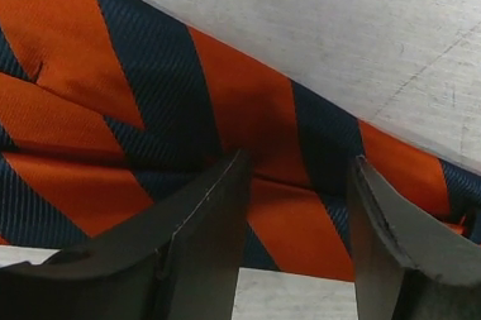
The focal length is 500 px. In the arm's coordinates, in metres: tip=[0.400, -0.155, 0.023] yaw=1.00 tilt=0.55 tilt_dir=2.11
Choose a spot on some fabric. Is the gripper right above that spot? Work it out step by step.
Fabric: at (68, 105)
Going straight down, the gripper lands at: (291, 154)
Offset right in the image: about -0.060 m
Offset up in the image: about 0.022 m
Image right, in the arm's axes = (cos(yaw), sin(yaw)) = (cos(1.00), sin(1.00)) = (0.540, 0.841)
Image up, in the arm's axes = (-sin(yaw), cos(yaw)) = (-0.841, 0.540)
Move = offset right * image right + offset up * image up = -0.060 * (0.540, 0.841) + 0.022 * (-0.841, 0.540) = (-0.051, -0.039) m
Target = tip + move = (0.400, -0.155) + (-0.051, -0.039) = (0.349, -0.194) m
Distance to move = sqrt((-0.051)^2 + (-0.039)^2) = 0.064 m
Lined up (within 0.02 m)? 0.064 >= 0.02, so no
